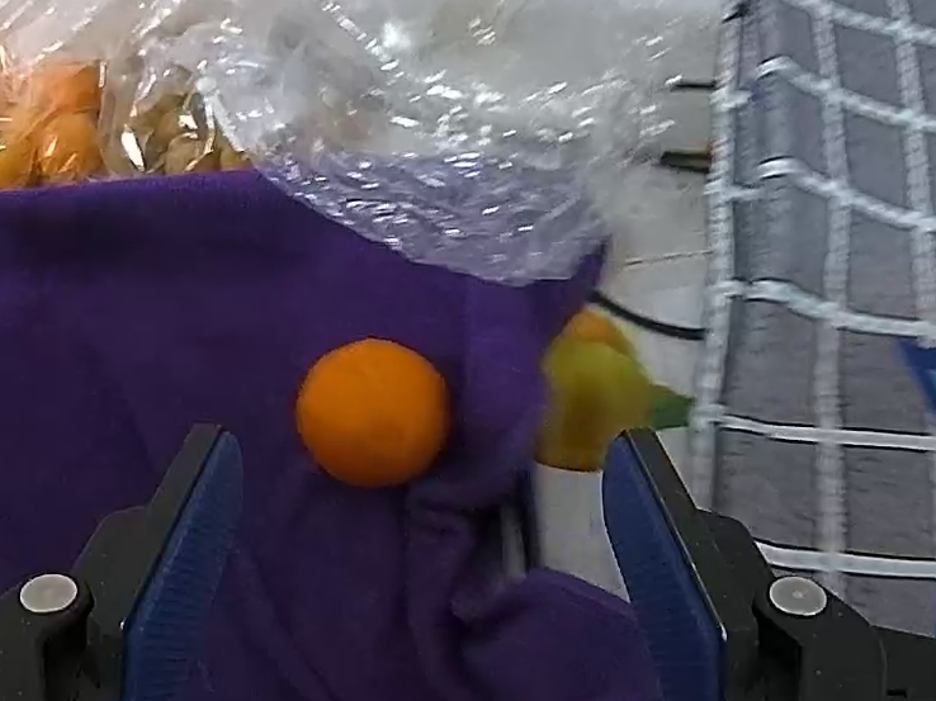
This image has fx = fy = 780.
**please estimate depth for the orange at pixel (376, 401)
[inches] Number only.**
8.2

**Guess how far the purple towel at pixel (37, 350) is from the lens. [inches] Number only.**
10.5

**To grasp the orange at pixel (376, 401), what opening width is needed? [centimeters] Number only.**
4.3

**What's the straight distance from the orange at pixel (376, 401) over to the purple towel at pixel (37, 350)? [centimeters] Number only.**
14.5

